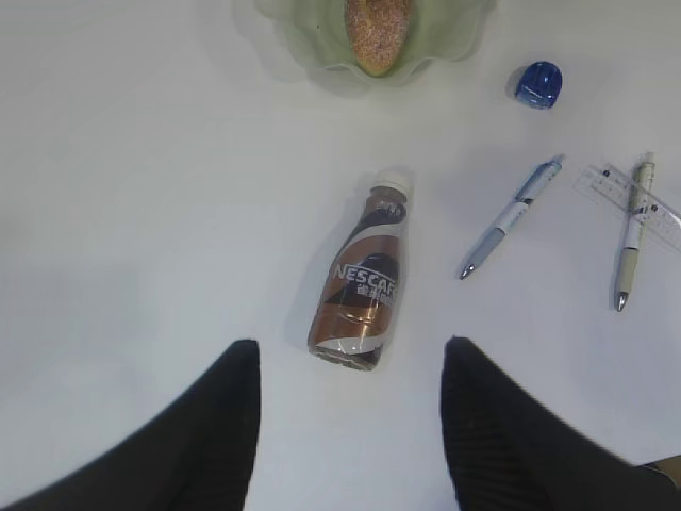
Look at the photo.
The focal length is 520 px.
**Question:** How far off is the coffee bottle @ x=362, y=281 from the hand's fingertips? Give it in mm. Roughly is fine. Tell me briefly.
**Answer:** Close to 275 mm.

